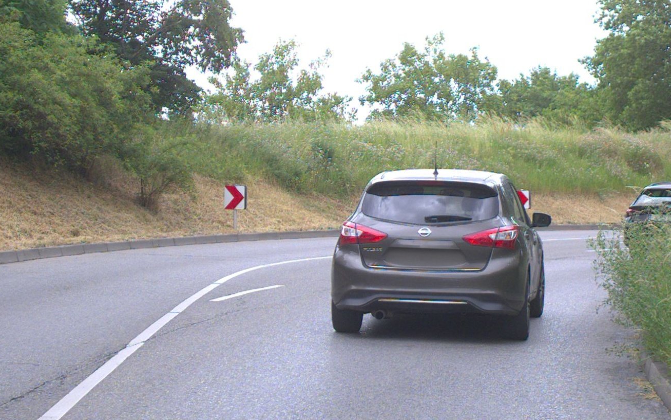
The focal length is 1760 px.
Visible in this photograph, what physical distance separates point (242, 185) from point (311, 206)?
6050mm

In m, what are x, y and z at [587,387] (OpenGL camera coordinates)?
(1.79, -1.25, -12.49)

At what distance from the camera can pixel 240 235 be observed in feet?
115

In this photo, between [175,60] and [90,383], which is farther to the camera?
[175,60]

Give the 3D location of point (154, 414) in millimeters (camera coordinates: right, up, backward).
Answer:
(-1078, -1208, -10497)

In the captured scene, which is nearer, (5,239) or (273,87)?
(5,239)

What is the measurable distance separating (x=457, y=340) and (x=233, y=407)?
16.2ft

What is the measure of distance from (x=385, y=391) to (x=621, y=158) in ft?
153

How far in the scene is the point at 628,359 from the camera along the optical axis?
14382 mm

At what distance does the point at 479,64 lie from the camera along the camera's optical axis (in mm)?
78549

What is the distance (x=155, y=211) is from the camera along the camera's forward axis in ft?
120

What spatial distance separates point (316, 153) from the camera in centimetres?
4676

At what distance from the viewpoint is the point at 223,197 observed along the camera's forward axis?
40405mm

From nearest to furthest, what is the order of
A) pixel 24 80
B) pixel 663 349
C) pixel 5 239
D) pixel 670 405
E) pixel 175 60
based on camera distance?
pixel 670 405, pixel 663 349, pixel 5 239, pixel 24 80, pixel 175 60

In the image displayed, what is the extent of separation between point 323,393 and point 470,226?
3.65 m

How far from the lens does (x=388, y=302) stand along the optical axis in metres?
14.9

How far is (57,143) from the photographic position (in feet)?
108

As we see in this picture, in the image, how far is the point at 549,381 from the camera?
1284 centimetres

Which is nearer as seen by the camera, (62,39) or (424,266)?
(424,266)

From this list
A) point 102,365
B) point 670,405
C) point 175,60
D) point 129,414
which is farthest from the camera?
point 175,60

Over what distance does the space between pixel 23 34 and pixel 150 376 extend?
20692 millimetres

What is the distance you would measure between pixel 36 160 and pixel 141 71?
10.6 ft

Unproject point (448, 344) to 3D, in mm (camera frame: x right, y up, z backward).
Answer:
(984, -1164, -15345)
